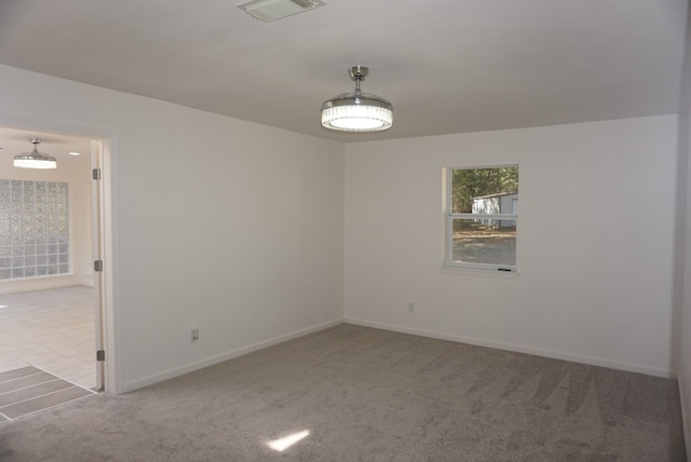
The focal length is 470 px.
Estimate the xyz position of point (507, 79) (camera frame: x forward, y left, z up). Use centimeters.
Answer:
(312, -107, 100)

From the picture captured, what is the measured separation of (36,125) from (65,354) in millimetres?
2567

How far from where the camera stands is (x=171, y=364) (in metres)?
4.06

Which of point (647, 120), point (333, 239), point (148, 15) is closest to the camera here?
point (148, 15)

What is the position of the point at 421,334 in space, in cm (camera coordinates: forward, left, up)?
(552, -88, -120)

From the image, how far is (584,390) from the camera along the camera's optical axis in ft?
12.6

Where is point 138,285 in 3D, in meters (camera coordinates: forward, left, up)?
(3.80, 1.65, -0.44)

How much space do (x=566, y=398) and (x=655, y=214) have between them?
1853 mm

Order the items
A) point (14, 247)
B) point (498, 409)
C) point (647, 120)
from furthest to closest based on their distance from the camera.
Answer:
point (14, 247) > point (647, 120) > point (498, 409)

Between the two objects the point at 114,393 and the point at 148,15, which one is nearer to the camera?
the point at 148,15

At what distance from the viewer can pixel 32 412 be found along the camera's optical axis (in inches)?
131

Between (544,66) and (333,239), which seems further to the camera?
(333,239)

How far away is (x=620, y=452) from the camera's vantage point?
2.86 metres

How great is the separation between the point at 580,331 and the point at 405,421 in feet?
7.50

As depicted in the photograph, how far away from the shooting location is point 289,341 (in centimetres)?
522

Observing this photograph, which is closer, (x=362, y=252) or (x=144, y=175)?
(x=144, y=175)

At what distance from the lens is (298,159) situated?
211 inches

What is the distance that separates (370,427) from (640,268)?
2.89m

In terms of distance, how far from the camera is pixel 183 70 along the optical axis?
3.01 metres

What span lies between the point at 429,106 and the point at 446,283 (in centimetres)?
221

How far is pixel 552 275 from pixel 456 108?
1.98 meters

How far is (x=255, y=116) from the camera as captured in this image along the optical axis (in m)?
4.41

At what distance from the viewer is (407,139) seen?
5.52 m
